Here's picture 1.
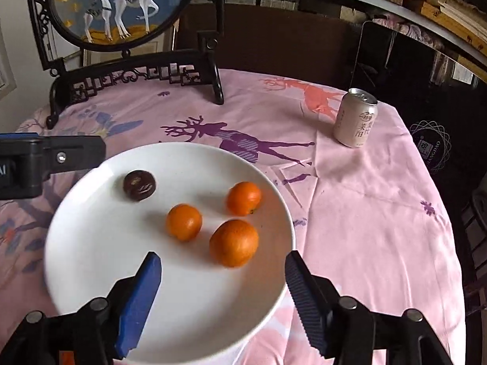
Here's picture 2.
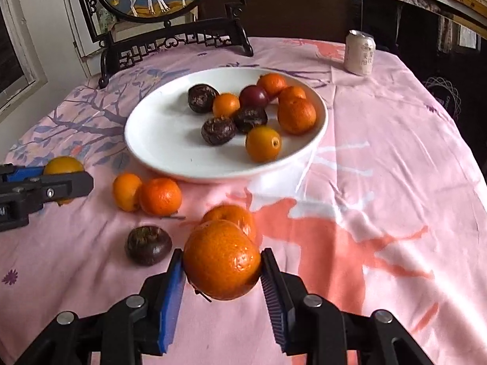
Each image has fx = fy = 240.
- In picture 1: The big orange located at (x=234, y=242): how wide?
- 5 centimetres.
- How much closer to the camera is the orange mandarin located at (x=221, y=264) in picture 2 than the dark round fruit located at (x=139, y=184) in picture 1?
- 17 centimetres.
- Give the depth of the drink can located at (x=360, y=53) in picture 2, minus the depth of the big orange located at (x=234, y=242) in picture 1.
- 16 centimetres.
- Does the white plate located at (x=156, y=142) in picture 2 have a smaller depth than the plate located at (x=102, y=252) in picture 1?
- No.
